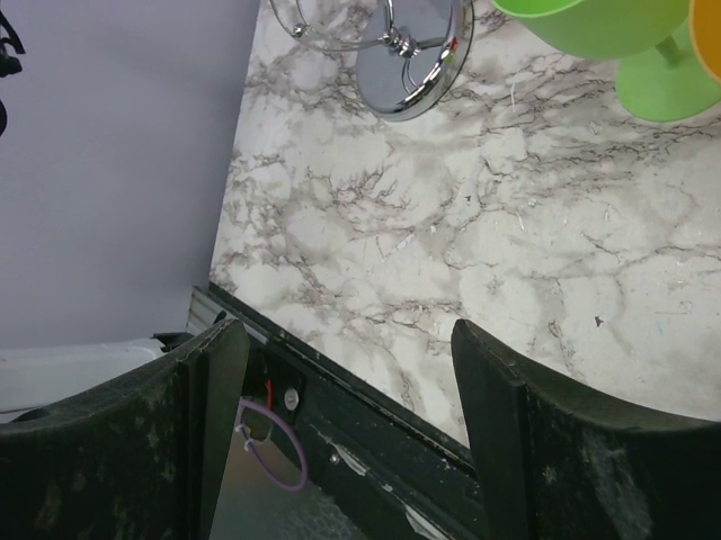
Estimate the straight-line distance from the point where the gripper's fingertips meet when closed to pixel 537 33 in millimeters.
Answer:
168

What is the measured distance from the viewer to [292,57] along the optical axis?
0.647m

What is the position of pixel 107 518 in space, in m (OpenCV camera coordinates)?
(-0.041, 0.040, 0.070)

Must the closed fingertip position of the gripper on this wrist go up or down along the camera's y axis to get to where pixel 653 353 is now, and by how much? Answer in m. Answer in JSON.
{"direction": "down", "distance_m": 0.033}

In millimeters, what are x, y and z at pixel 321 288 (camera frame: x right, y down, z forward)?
(-53, 19, 552)

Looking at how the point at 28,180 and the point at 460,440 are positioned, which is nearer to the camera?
the point at 460,440

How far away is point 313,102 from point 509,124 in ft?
1.024

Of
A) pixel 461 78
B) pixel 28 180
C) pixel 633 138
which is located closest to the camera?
pixel 633 138

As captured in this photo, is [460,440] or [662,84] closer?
[662,84]

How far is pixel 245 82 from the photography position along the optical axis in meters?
0.757

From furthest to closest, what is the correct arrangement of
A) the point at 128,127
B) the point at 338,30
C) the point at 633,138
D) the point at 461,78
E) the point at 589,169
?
the point at 128,127 > the point at 338,30 > the point at 461,78 > the point at 589,169 > the point at 633,138

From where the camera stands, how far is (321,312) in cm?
54.8

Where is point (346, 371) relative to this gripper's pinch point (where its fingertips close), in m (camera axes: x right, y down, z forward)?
(-0.014, 0.094, 0.358)

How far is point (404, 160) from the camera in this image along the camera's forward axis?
0.462 metres

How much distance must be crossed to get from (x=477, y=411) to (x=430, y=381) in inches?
12.16

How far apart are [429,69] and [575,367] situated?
0.297 meters

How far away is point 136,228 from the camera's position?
0.750 m

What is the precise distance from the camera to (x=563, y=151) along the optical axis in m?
0.339

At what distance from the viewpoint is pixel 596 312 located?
12.30 inches

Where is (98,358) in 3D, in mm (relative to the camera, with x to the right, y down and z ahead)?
(-288, 92, 474)

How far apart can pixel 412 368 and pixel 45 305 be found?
613mm

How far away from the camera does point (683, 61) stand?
281 mm

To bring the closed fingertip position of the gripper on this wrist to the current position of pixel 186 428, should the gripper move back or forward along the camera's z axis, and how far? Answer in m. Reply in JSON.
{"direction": "back", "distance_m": 0.050}

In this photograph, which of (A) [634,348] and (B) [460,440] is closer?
(A) [634,348]

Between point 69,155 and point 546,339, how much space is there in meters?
0.709

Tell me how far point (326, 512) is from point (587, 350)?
359 mm

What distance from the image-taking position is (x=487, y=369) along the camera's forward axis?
0.347ft
